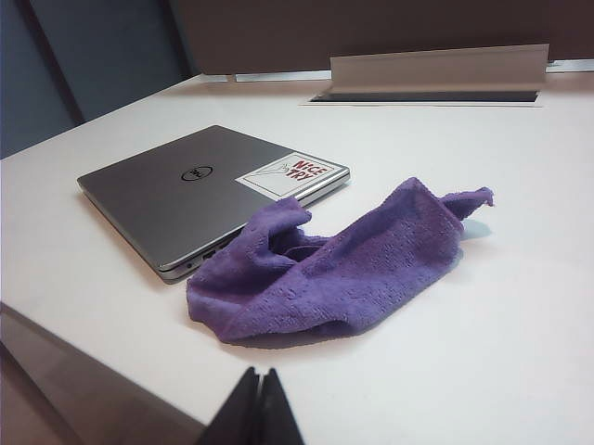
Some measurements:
Between the laptop and the purple rag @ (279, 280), my fingertips are closest to the purple rag.
The distance from the fingertips to the sticker is 0.391 m.
